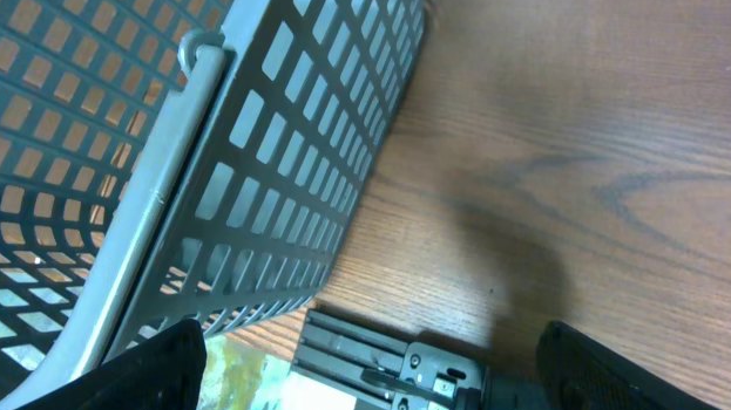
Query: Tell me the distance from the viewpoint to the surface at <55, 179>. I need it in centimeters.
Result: 33.0 centimeters
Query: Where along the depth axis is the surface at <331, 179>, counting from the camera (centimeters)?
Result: 28.2 centimeters
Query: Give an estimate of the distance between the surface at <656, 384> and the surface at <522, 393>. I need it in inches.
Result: 11.2 inches
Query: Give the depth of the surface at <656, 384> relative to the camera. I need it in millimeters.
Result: 62 millimeters
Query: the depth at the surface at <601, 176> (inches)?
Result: 13.4 inches
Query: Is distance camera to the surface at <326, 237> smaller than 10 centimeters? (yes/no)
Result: no
